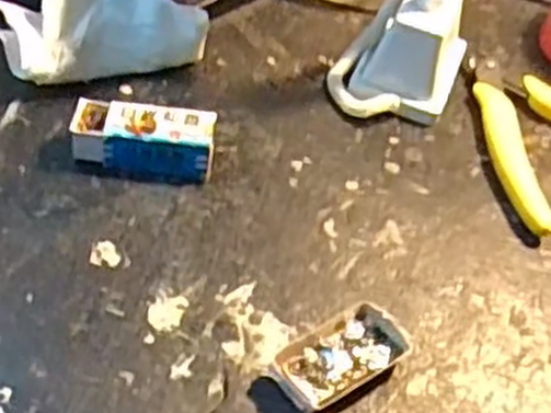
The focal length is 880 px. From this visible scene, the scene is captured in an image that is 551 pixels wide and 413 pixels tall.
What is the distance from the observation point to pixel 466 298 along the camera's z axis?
355mm

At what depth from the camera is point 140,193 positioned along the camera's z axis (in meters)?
0.369

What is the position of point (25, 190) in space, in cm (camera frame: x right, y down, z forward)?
(-10.6, -0.7, 36.5)

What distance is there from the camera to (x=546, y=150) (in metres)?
0.424

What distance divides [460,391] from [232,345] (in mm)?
83

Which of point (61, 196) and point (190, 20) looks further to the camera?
point (190, 20)

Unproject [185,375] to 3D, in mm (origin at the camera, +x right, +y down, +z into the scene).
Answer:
(-32, 61, 313)

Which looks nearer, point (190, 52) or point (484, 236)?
point (484, 236)

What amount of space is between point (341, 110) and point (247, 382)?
0.158m

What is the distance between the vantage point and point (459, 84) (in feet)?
1.473

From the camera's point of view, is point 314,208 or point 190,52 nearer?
point 314,208

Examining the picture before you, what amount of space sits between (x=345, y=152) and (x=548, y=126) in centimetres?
10.5

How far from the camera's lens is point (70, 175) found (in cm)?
37.1

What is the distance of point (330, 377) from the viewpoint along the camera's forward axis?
31.4 cm

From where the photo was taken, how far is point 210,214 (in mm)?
367

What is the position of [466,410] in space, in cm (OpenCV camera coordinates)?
(6.7, 7.2, 31.9)

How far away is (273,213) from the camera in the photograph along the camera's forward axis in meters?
0.371

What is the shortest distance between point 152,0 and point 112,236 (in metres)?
0.122

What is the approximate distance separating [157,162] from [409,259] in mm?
111

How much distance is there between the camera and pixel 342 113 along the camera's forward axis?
1.380 feet

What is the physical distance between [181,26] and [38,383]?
0.187m
